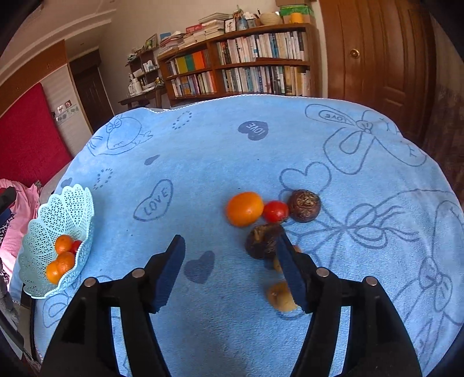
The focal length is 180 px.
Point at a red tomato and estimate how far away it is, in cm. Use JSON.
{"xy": [276, 211], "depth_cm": 18.1}
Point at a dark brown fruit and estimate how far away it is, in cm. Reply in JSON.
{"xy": [303, 203], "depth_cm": 18.0}
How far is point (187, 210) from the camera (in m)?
0.23
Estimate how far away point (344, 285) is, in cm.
6.3
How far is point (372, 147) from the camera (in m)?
0.24
